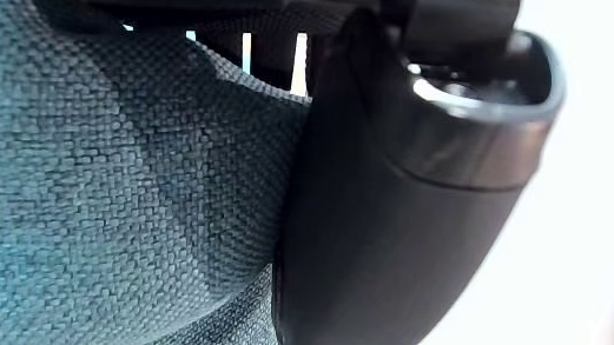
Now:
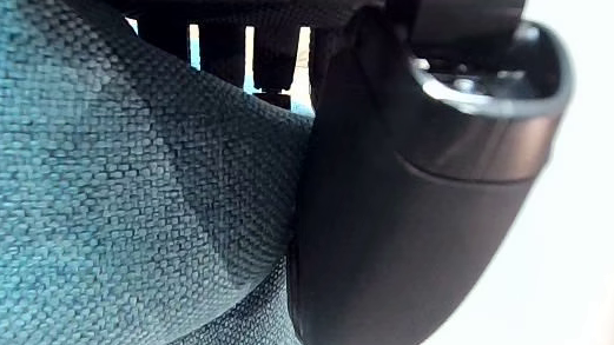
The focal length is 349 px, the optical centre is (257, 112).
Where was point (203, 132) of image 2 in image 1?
moved
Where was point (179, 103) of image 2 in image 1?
moved
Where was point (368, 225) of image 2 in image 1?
on the gripper
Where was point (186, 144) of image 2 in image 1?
moved
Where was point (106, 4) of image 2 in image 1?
on the gripper
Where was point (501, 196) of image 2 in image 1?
on the gripper
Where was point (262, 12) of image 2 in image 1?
on the gripper
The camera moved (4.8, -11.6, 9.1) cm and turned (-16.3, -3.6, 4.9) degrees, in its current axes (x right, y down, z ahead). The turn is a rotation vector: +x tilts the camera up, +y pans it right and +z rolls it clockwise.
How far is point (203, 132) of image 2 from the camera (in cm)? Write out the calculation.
Match in image 1: it moved, so can't triangulate
Estimated depth ~ 6.6 cm
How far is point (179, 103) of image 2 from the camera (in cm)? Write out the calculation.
Match in image 1: it moved, so can't triangulate
Estimated depth ~ 6.5 cm
